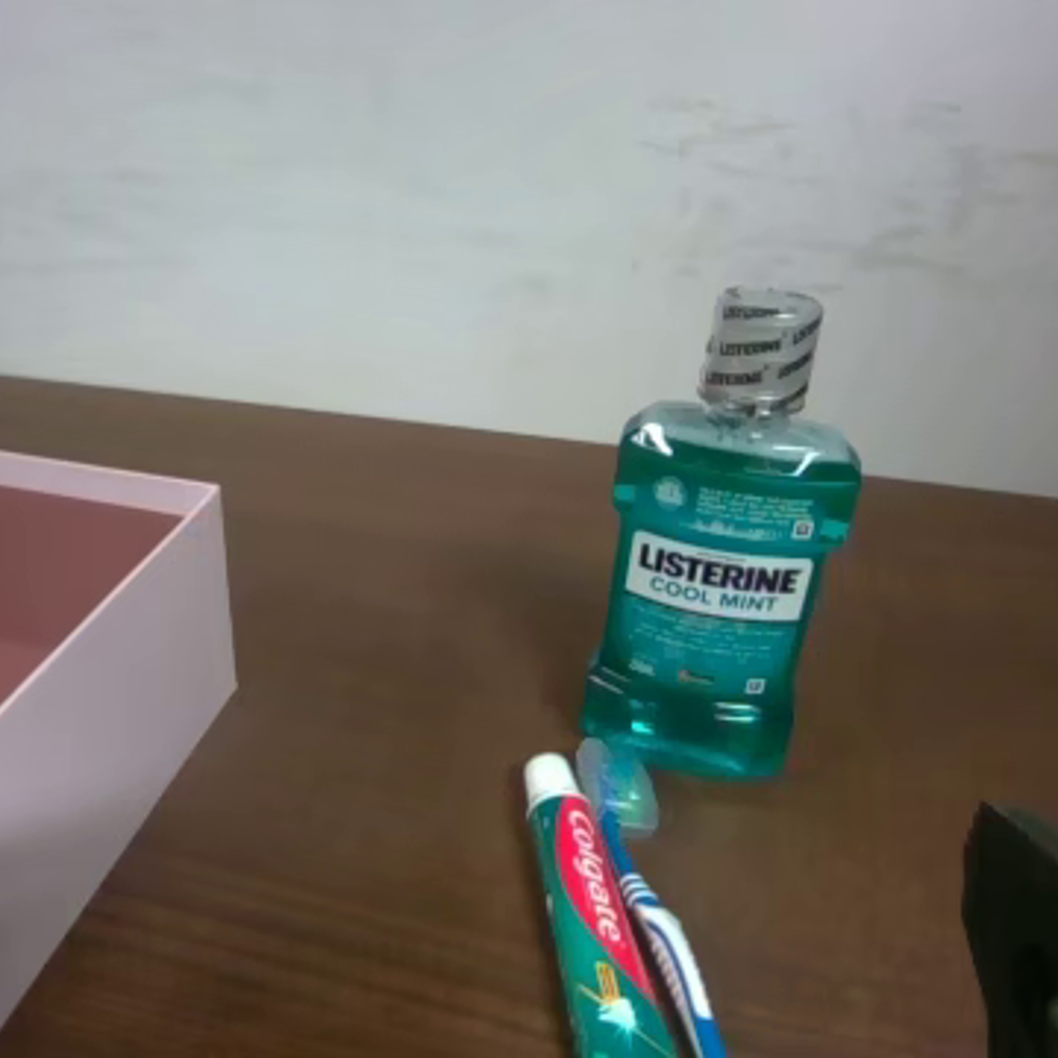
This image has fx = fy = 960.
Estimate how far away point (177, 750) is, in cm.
34.1
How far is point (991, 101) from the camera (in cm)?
49.4
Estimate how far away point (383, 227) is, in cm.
59.0
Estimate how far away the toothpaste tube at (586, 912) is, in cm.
27.6
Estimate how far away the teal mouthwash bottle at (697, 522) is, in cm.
31.0
